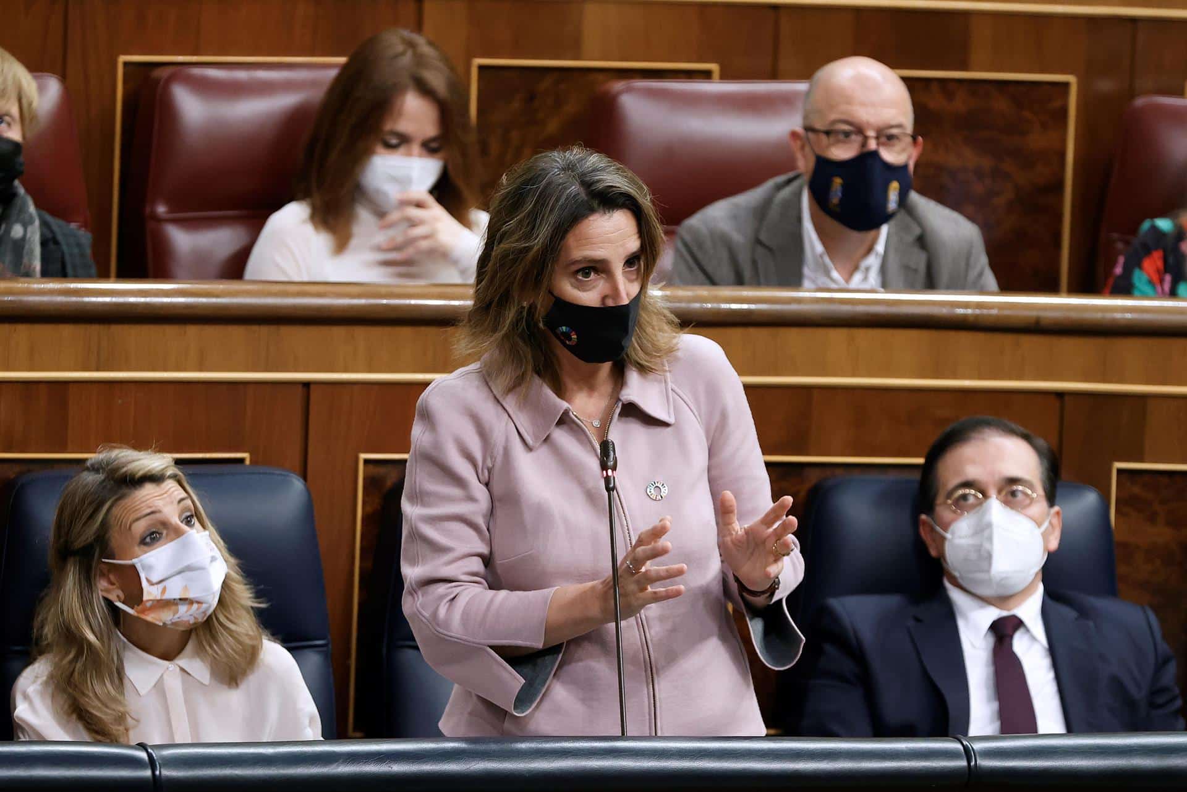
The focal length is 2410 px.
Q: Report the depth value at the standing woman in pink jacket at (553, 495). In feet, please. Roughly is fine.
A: 8 feet
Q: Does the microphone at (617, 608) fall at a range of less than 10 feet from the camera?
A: yes
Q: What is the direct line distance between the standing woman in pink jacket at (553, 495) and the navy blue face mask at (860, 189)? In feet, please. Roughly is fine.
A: 4 feet
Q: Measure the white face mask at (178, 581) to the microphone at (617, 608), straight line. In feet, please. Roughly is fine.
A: 3 feet
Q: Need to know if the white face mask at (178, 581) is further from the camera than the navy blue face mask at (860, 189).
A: no
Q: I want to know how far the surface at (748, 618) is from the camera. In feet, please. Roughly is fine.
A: 9 feet
